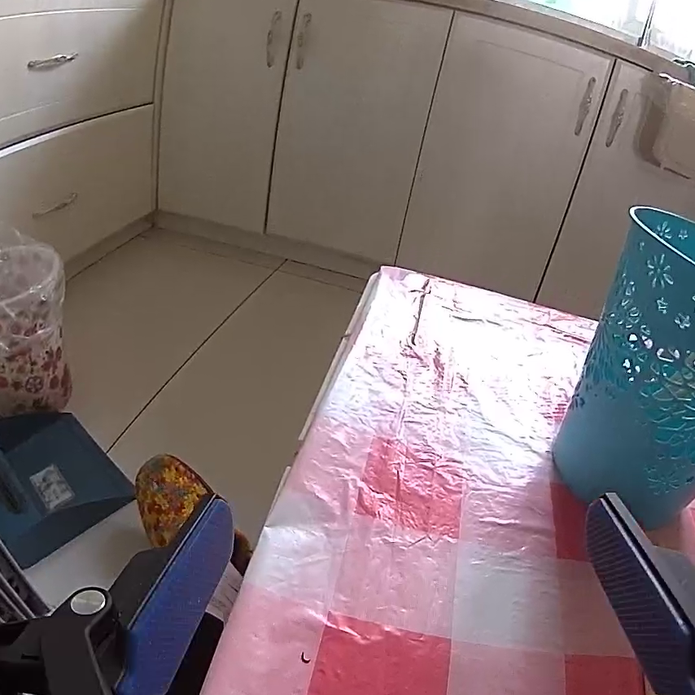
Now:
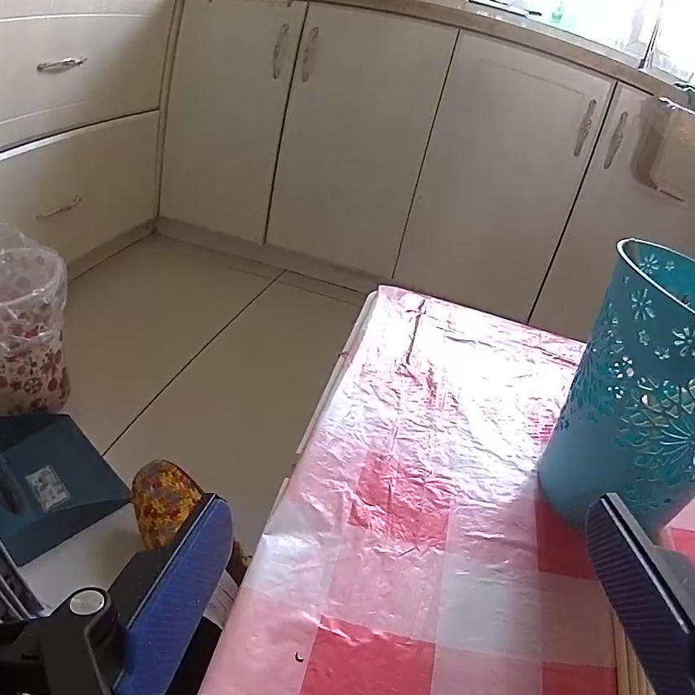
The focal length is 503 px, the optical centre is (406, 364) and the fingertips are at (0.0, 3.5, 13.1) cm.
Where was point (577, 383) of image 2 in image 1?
[592, 358]
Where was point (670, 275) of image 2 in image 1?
[685, 243]
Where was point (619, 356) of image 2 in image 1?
[636, 327]
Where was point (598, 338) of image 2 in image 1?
[613, 309]
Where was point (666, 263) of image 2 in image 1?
[679, 231]
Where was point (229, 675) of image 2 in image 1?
[231, 679]
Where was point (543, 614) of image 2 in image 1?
[562, 602]
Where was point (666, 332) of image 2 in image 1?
[686, 299]
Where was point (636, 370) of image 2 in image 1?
[655, 341]
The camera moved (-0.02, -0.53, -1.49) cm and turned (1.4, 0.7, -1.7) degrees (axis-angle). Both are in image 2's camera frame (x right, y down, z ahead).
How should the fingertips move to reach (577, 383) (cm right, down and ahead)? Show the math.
Same point in image 1: (592, 358)
Lens distortion: small
With the camera's turn undone = (592, 358) rotated by (-1.4, -0.7, 1.7) degrees = (585, 376)
Parallax in x = 585 - 577 = 8 px, too small to triangulate
Depth by eye ≈ 28.5 cm
Right of the camera ≈ 10.1 cm
Down from the camera ≈ 1.1 cm
From the fingertips = (right, down, depth) - fingertips = (10.1, 1.1, 28.5) - (0.0, 3.5, 13.1) = (10.1, -2.4, 15.4) cm
Would the fingertips close on that exact spot? no
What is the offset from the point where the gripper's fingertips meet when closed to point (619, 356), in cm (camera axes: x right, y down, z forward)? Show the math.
Same point in image 1: (636, 327)
Lens distortion: too large to triangulate
Depth by eye ≈ 24.3 cm
Right of the camera ≈ 11.0 cm
Down from the camera ≈ -0.4 cm
From the fingertips = (right, down, depth) - fingertips = (11.0, -0.4, 24.3) - (0.0, 3.5, 13.1) = (11.0, -3.9, 11.2) cm
Would the fingertips close on that exact spot? no
